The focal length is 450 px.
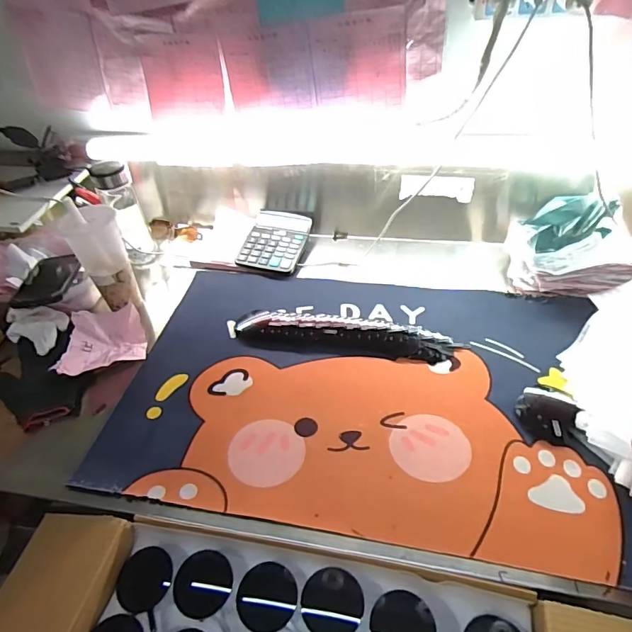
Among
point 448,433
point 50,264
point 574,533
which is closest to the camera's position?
point 574,533

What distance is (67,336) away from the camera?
74.1 centimetres

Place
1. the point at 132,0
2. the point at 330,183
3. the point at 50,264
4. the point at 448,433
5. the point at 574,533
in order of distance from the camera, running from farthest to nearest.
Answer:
the point at 330,183
the point at 50,264
the point at 132,0
the point at 448,433
the point at 574,533

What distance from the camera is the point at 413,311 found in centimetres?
73.7

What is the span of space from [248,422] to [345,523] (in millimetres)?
187

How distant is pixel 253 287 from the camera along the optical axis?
82.1 centimetres

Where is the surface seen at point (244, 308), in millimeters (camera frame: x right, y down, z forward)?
(-127, -13, 787)

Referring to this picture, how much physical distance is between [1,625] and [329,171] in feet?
2.616

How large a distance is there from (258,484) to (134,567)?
16.7 centimetres

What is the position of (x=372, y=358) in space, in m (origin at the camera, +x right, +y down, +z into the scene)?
(0.084, 0.063, 0.669)

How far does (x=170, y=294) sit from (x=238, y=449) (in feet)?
1.670

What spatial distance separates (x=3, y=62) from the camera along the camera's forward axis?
2.754ft

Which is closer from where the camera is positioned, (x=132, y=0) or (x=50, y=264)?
(x=132, y=0)

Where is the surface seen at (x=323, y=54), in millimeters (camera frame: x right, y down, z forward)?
(12, -407, 694)

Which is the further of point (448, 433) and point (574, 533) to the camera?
point (448, 433)

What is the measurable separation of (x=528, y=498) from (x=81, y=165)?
969 millimetres

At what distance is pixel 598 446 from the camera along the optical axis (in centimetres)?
54.4

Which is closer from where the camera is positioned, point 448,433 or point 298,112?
point 448,433

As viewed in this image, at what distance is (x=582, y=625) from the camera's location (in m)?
0.410

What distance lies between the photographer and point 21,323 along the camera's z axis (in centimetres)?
76.7

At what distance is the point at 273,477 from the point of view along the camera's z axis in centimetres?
54.7

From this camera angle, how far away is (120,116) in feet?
2.727

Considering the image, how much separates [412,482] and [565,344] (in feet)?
1.087
